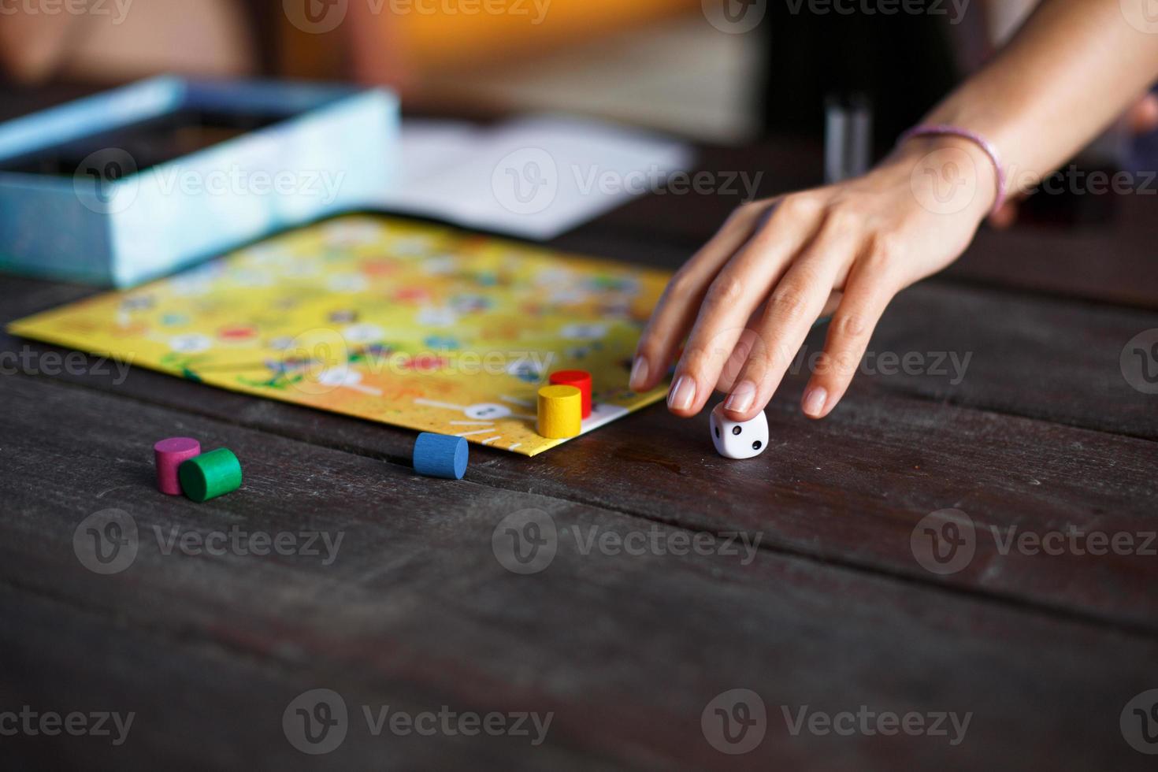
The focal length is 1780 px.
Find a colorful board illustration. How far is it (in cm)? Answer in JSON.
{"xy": [384, 325], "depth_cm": 80.3}
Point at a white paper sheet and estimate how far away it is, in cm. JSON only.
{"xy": [529, 172], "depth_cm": 103.5}
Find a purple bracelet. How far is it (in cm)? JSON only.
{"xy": [972, 138], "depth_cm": 77.1}
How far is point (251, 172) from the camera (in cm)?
90.9
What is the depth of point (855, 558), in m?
0.610
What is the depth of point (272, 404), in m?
0.724
